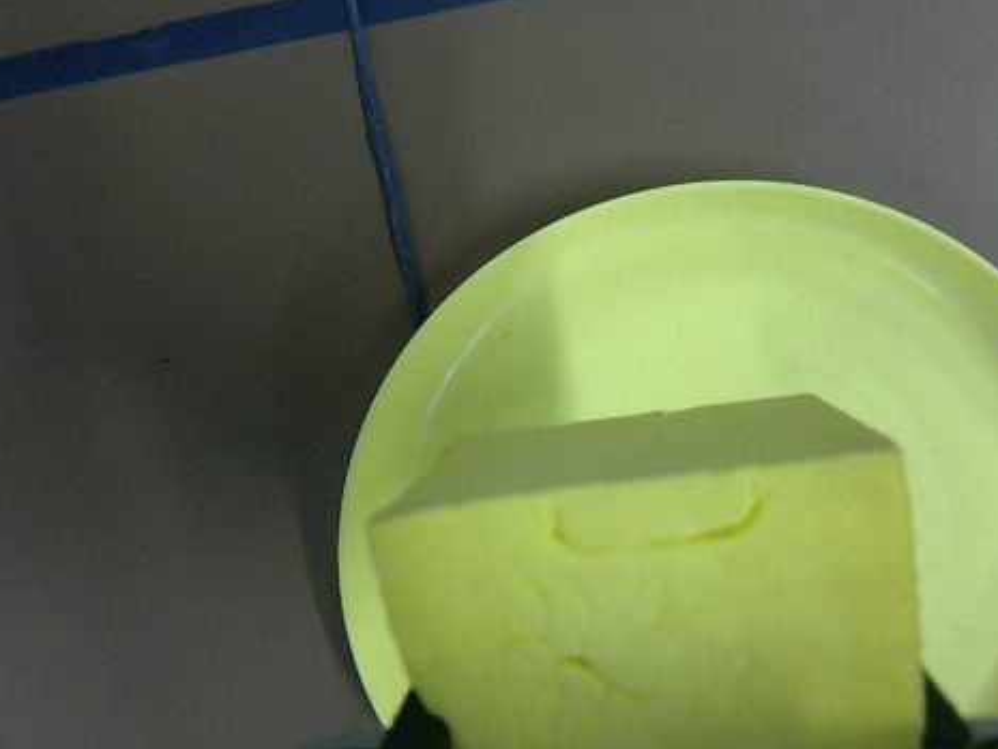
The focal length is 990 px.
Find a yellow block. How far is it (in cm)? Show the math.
Location: (651, 610)
Edges: (395, 636), (916, 604)
Size in pixels = sqrt((916 - 395)^2 + (636 - 604)^2) = 522 px
Real size ≈ 6.2 cm
Distance = focal length * real size / size in pixels = 990 * 6.2 / 522 = 11.8 cm
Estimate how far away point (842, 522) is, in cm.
11.4
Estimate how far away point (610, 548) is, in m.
0.12
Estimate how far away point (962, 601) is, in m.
0.25
